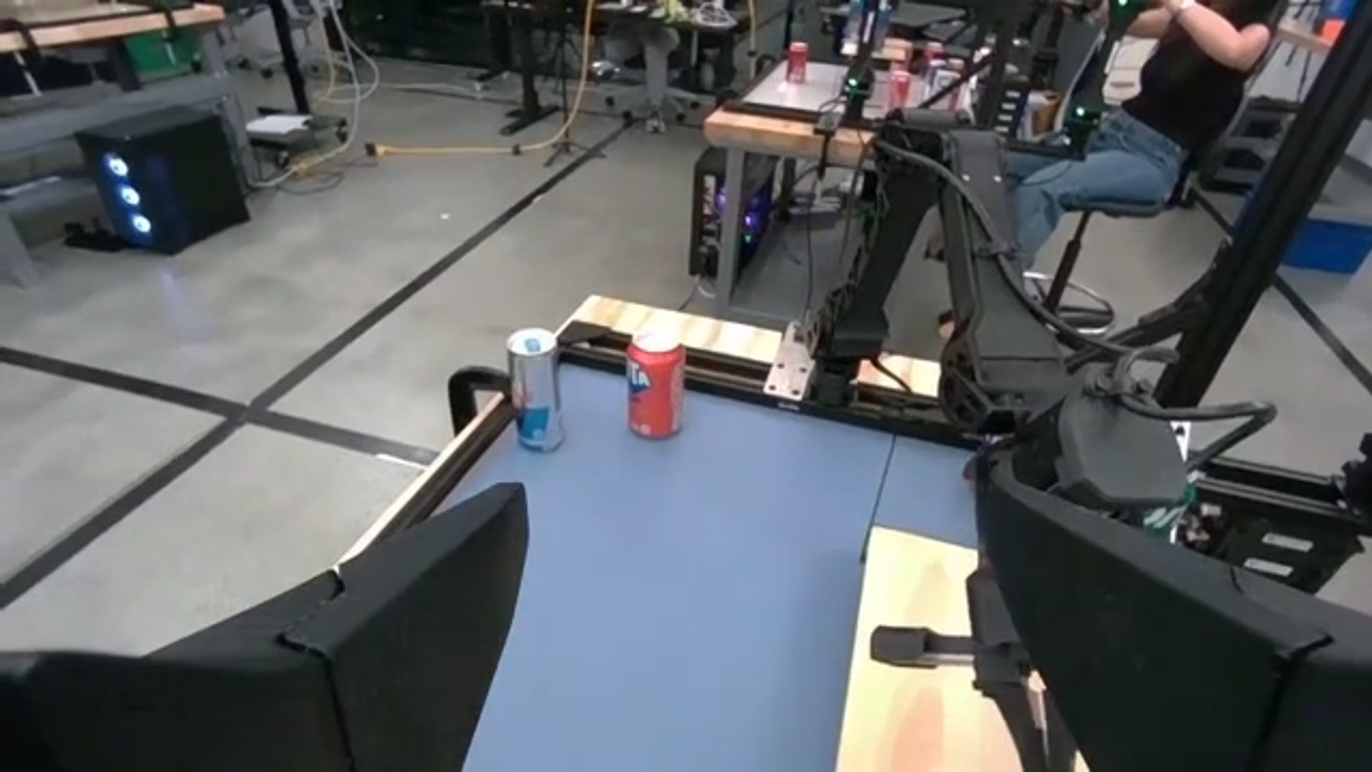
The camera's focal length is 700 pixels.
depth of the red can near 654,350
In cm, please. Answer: approx. 77.7 centimetres
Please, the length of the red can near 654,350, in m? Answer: approx. 0.124 metres
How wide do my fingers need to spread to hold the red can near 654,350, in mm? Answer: approx. 61 millimetres
